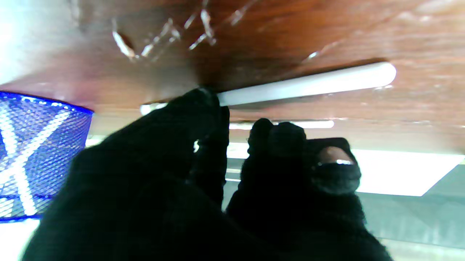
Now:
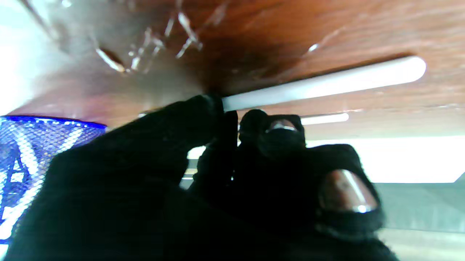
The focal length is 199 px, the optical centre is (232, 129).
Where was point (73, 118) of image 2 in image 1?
[61, 100]
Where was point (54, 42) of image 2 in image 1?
[73, 21]
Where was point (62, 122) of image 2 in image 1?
[49, 103]
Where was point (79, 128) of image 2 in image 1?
[66, 111]
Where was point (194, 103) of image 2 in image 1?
[197, 96]
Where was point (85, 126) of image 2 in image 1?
[73, 109]
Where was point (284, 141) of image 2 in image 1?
moved
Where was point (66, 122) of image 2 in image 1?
[53, 103]
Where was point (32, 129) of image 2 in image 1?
[16, 106]
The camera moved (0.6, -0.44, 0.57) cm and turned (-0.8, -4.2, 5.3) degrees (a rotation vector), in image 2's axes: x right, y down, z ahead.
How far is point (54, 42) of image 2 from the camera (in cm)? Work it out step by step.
In image 1: (73, 21)
Lens distortion: small
Corrected for the turn = (73, 21) rotated by (0.8, 4.2, -5.3) degrees = (86, 37)
Shift in x = 86 - 54 = 32 px
Pixels from centre = 86 - 232 = -146 px
Depth = (focal length * move right - pixels from centre * move ahead) / shift = (199 * 0.6 - (-146) * 0.57) / 32 = (119.4 - (-83.22)) / 32 = 202.62 / 32 = 6.3 cm
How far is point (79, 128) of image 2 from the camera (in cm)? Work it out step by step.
In image 1: (66, 111)
Lens distortion: small
Corrected for the turn = (66, 111) rotated by (0.8, 4.2, -5.3) degrees = (88, 123)
Shift in x = 88 - 79 = 9 px, too small to triangulate
Depth ≈ 18.8 cm
